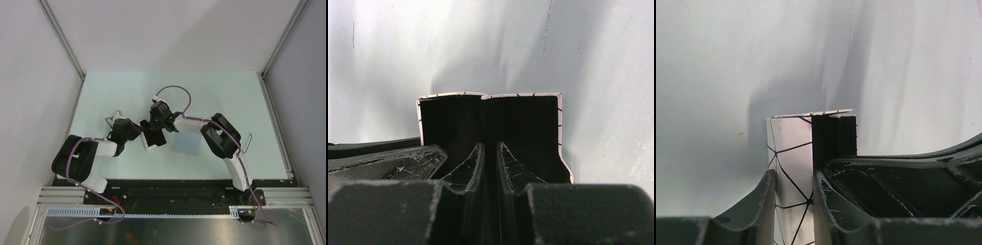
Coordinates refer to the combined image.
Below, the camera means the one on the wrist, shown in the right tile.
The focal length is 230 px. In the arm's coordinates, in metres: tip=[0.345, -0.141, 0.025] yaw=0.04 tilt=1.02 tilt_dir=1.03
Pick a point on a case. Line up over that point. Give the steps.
Case: pixel (790, 147)
Spot straight below the gripper: (795, 169)
Gap right in the picture ≈ -0.009 m
Gap up in the picture ≈ 0.016 m
Picture right, in the arm's axes = (cos(yaw), sin(yaw)) = (cos(0.04), sin(0.04)) = (0.999, 0.040)
Picture up, in the arm's axes = (-sin(yaw), cos(yaw)) = (-0.040, 0.999)
Move = gap right * picture right + gap up * picture up = -0.009 * (0.999, 0.040) + 0.016 * (-0.040, 0.999) = (-0.010, 0.016) m
Target = tip + move = (0.345, -0.141) + (-0.010, 0.016) = (0.335, -0.125) m
Length of the move = sqrt((-0.010)^2 + 0.016^2) = 0.019 m
Lined up before the move (within 0.02 m)? 0.019 < 0.02, so yes
